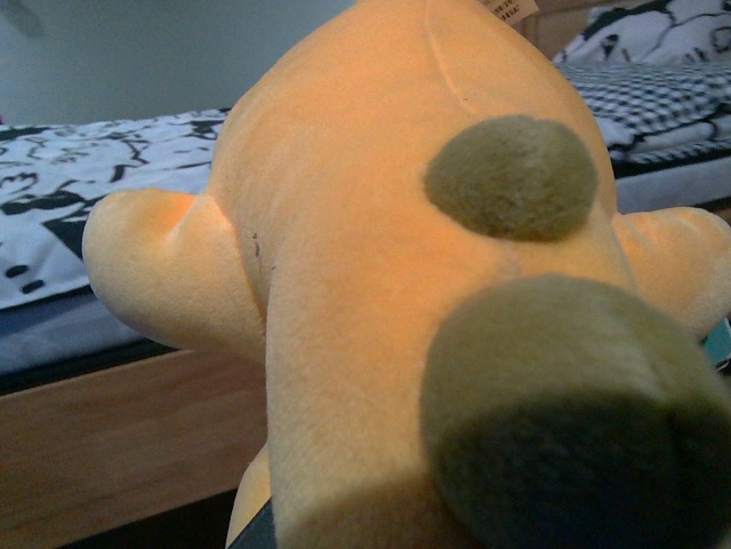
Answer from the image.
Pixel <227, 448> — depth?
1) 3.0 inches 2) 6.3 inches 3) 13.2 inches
1
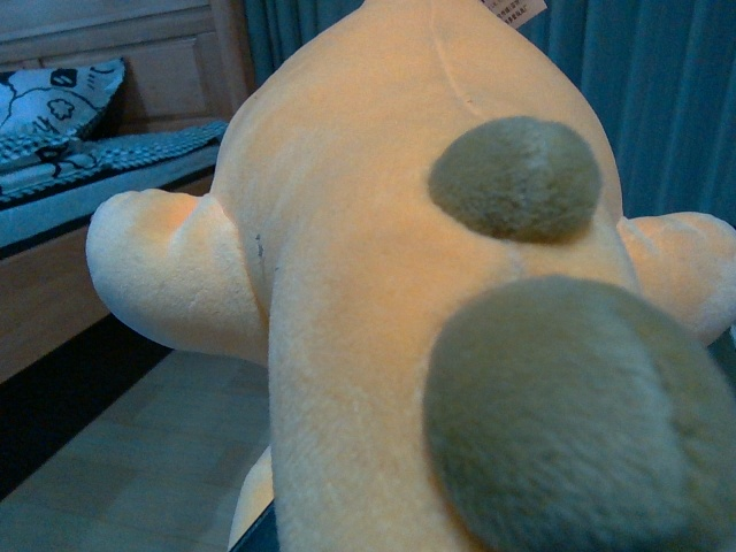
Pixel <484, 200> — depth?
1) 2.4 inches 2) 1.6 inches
1
